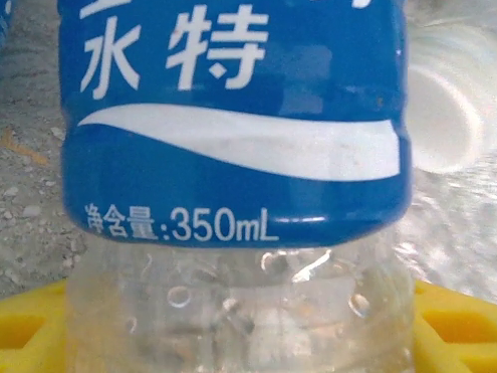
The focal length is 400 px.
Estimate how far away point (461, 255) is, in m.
0.148
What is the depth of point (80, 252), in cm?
11.0
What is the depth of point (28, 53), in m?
0.112
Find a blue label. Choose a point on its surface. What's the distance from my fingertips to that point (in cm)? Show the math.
Where the fingertips would meet: at (233, 292), depth ≈ 9.3 cm
Blue label: at (233, 32), depth ≈ 4.9 cm
Forward = object depth − fingertip depth = 4.9 − 9.3 = -4.4 cm
Right of the fingertips ≈ -0.1 cm
Down from the fingertips ≈ -4.9 cm
Total distance = √(forward² + right² + down²) = √((-4.4)² + (-0.1)² + (-4.9)²) = 6.6 cm
